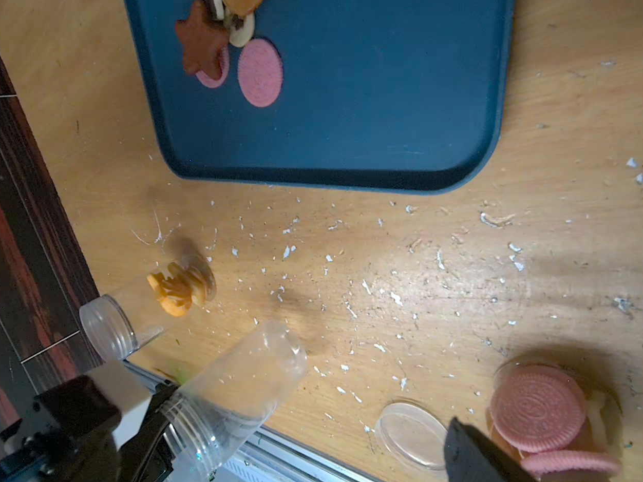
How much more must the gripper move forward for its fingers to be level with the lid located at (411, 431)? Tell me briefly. I'd say 14.0 cm.
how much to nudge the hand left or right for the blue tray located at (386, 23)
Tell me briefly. 5.9 cm to the right, more or less.
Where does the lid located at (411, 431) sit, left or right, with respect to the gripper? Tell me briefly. Confirmed: right.
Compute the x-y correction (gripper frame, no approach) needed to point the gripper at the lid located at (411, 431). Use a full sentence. Move the gripper 11.2 cm to the right and 17.5 cm down.
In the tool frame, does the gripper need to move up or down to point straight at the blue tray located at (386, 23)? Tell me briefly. You'd move up.
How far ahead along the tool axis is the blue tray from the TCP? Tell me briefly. 16.7 cm in the pointing direction.
